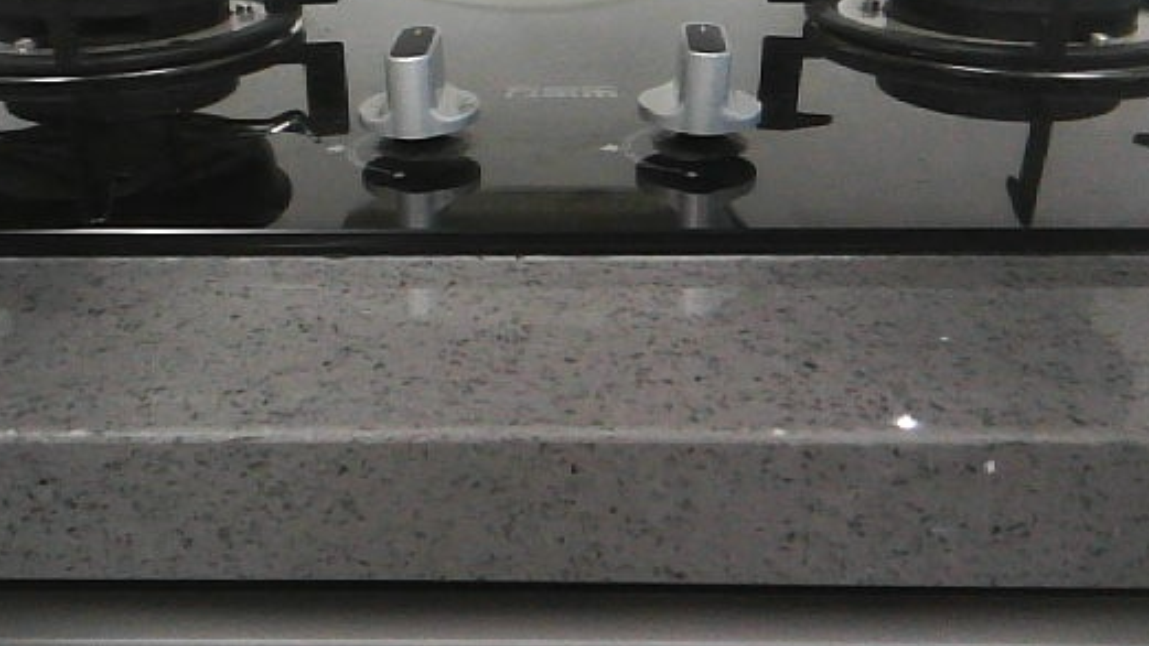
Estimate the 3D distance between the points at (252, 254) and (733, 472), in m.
0.153
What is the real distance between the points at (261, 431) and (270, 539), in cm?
2.7
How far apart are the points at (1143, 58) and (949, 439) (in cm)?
29.7
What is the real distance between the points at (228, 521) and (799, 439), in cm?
12.6
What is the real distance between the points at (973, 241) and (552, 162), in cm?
55.3
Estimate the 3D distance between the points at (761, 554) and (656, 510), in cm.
2.7
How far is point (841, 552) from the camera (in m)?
0.241
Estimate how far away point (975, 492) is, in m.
0.234
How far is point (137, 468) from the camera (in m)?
0.236
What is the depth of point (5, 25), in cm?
48.8
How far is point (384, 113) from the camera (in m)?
0.349
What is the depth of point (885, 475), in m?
0.233
